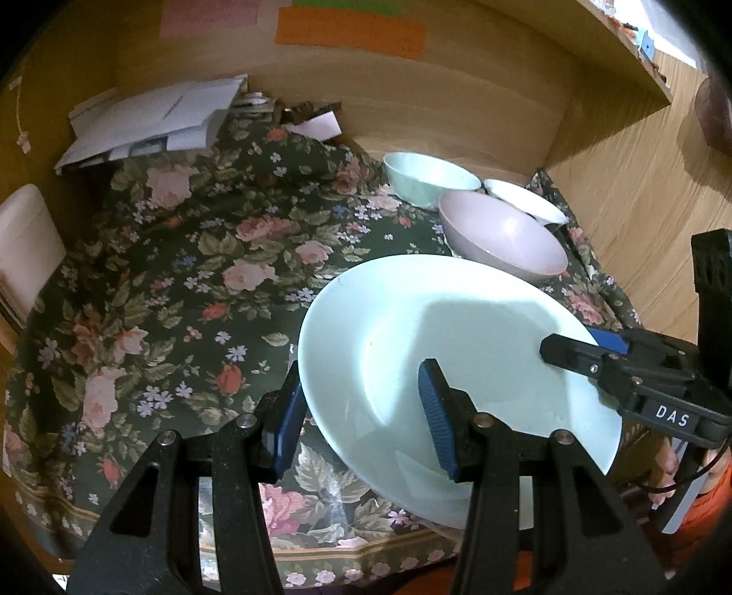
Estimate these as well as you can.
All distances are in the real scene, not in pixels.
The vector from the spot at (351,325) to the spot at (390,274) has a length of 46 millimeters.
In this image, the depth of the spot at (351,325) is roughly 144 millimeters.
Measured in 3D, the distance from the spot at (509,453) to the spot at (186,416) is 178 millimeters.
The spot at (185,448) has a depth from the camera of 64 millimeters.
